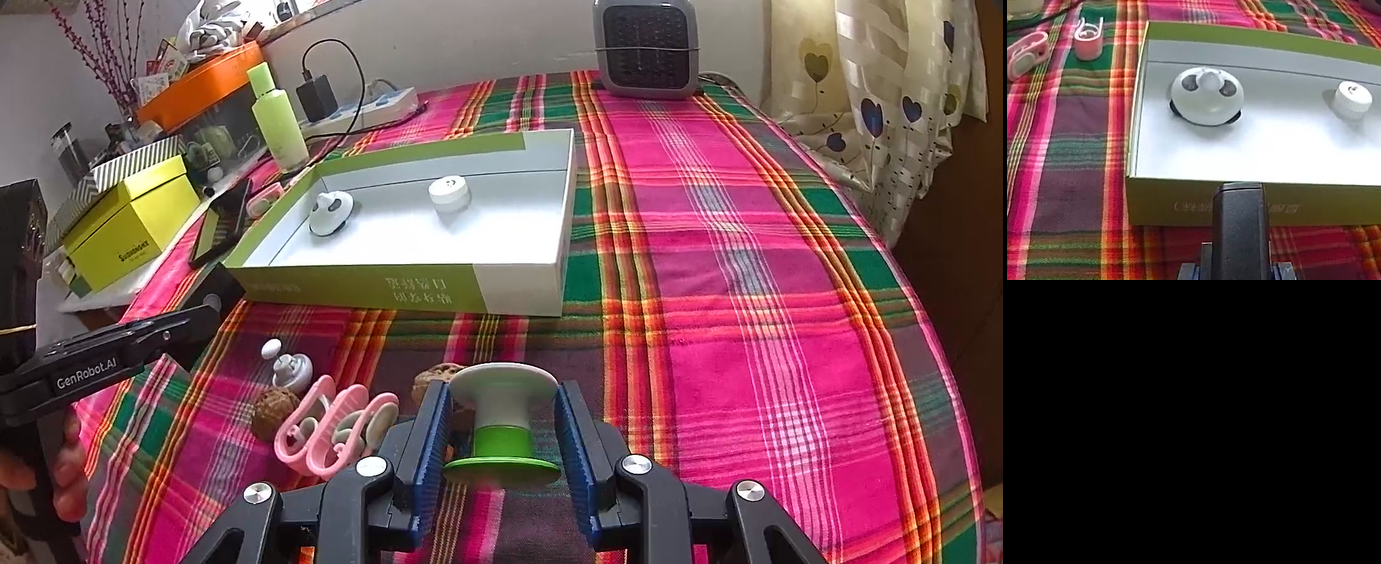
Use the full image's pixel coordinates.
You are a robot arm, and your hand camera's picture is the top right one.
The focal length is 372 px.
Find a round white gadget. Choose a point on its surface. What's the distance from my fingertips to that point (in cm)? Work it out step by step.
Where the fingertips would meet: pixel (1234, 276), depth ≈ 13.1 cm
Round white gadget: pixel (1206, 96), depth ≈ 22.3 cm
Ahead = object depth - fingertip depth = 22.3 - 13.1 = 9.2 cm
Right of the fingertips ≈ -1.7 cm
Down from the fingertips ≈ -8.6 cm
Distance = √(ahead² + right² + down²) = √(9.2² + (-1.7)² + (-8.6)²) = 12.7 cm
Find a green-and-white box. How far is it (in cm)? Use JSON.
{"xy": [1308, 201], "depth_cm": 17.6}
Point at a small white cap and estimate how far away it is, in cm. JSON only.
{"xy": [1351, 99], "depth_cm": 24.7}
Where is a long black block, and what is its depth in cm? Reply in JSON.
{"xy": [1239, 247], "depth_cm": 11.2}
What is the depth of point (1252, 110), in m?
0.247
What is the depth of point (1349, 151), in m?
0.240
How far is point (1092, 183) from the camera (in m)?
0.187
